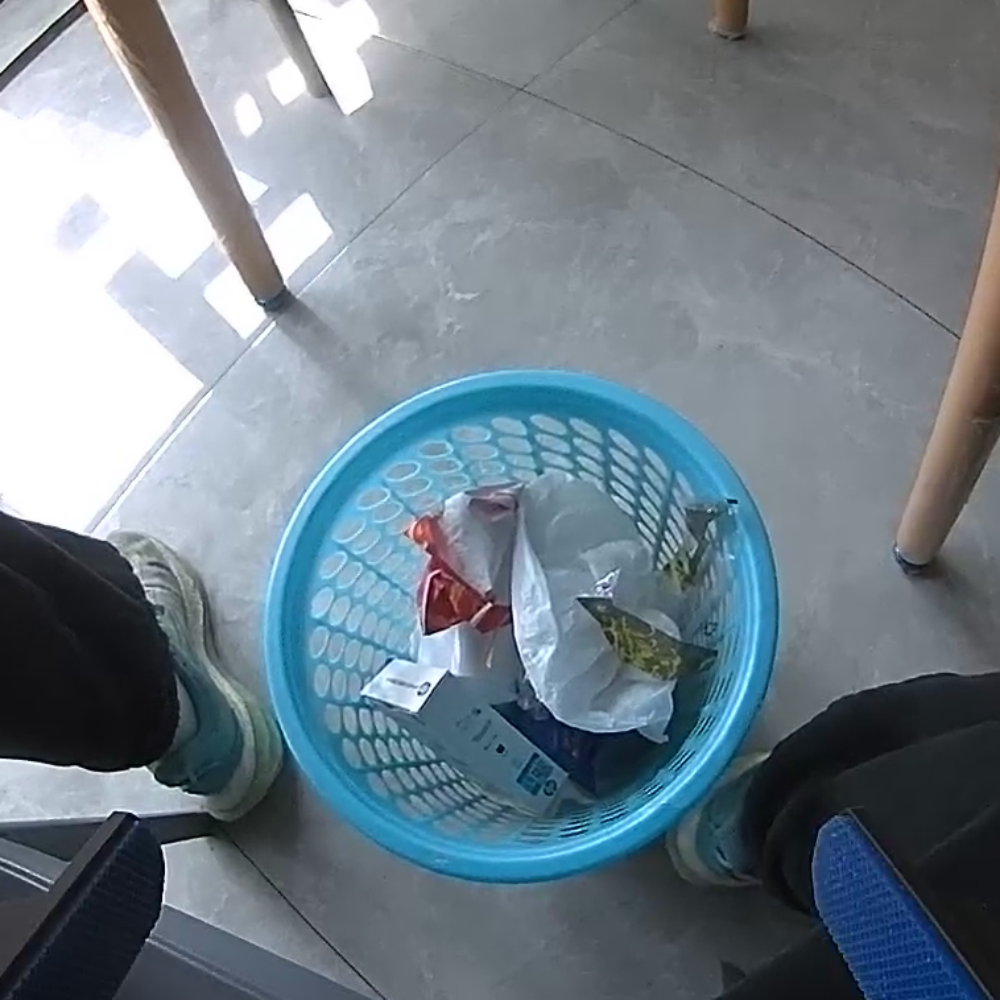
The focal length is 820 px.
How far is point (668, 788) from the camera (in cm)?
38.3
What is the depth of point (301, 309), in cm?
79.3
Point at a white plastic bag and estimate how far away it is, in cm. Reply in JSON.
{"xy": [573, 606], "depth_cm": 46.5}
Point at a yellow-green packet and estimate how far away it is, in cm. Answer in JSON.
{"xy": [645, 645], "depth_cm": 46.4}
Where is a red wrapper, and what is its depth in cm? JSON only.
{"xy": [447, 593], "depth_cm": 49.9}
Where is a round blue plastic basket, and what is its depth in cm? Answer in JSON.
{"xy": [309, 566], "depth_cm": 45.6}
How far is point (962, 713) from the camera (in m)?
0.34
